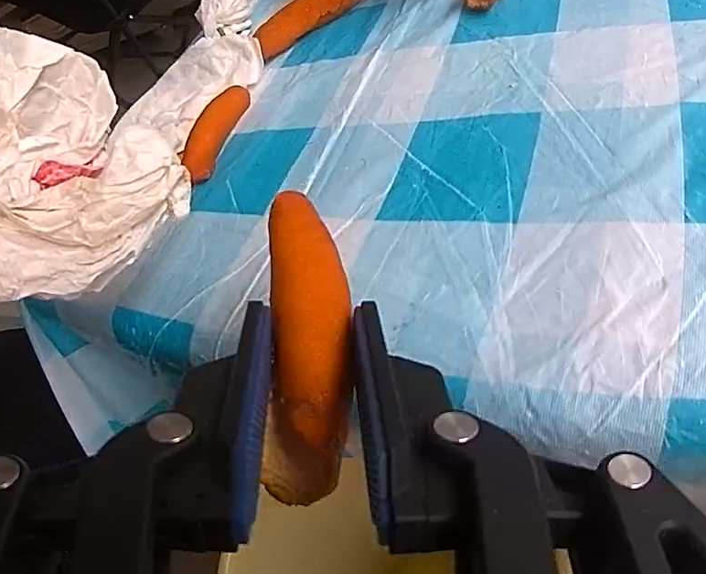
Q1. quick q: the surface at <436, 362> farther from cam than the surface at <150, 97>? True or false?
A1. false

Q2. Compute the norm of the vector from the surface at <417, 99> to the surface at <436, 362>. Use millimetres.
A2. Just about 130 mm.

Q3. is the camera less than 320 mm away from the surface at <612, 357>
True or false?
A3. true

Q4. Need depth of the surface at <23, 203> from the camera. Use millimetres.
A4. Close to 153 mm.

